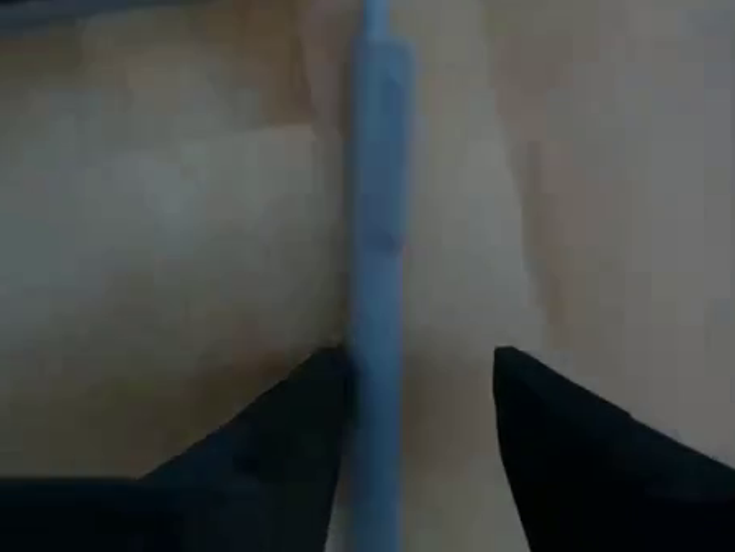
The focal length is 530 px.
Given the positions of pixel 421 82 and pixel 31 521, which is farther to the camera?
pixel 421 82

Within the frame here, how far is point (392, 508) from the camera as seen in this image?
111mm

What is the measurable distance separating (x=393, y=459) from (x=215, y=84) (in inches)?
3.39

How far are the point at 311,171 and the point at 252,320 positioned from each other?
0.033m

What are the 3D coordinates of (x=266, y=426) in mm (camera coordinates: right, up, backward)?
(-14, -20, -70)

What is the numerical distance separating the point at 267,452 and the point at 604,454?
1.61 inches

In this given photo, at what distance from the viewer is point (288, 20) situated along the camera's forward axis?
11.3 cm

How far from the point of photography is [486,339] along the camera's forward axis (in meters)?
0.122

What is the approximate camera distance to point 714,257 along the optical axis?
5.52 inches

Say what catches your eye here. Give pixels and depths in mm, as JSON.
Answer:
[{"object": "thin grey-blue stick", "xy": [375, 197], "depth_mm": 113}]

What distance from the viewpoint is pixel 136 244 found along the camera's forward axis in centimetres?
10.4

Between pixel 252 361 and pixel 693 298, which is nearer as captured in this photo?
pixel 252 361

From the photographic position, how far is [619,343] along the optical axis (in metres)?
0.132

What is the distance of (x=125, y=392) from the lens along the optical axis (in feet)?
0.337

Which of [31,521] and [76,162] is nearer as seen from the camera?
[31,521]

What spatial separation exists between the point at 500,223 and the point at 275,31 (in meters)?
0.065

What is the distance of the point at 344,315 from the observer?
0.113 m

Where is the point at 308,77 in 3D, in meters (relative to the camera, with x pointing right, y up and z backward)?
(-0.013, 0.042, -0.112)
